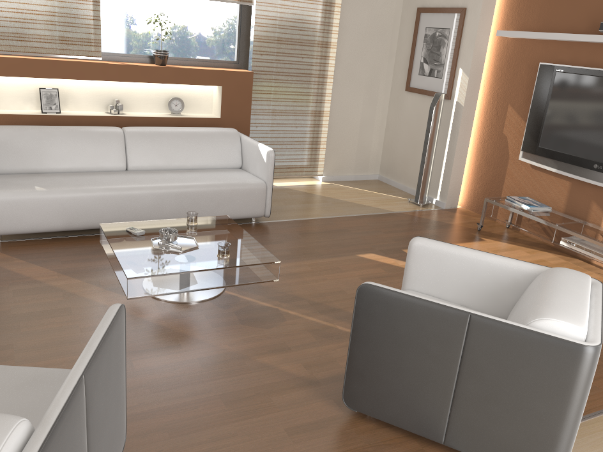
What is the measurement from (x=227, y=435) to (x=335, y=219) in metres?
3.13

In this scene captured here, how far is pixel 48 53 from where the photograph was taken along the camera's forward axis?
488 cm

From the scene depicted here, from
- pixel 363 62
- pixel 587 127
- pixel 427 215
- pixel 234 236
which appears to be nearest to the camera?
pixel 234 236

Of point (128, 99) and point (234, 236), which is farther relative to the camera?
point (128, 99)

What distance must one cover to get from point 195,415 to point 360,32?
4933 millimetres

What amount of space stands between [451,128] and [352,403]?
3.99m

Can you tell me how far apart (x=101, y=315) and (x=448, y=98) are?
413cm

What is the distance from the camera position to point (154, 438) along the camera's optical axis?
2.29 meters

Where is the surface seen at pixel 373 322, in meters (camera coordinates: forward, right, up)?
(2.34, 0.30, -0.40)

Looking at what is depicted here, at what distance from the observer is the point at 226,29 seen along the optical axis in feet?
19.0

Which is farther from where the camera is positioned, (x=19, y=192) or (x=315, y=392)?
(x=19, y=192)

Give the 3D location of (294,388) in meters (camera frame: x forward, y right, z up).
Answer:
(2.70, -0.03, -0.77)

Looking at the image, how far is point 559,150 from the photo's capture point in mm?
4911

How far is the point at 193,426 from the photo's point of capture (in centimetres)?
238

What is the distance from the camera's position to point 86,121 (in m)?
5.13

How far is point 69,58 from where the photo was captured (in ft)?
17.0

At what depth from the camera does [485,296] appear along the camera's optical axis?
282cm

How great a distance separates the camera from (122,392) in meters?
2.04

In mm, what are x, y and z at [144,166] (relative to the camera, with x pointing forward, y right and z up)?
(4861, -1349, 508)

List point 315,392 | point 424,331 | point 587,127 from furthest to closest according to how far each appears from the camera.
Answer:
point 587,127 > point 315,392 > point 424,331

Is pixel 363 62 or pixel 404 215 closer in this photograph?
pixel 404 215

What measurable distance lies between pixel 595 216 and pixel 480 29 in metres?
2.06

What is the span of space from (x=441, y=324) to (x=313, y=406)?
75 cm
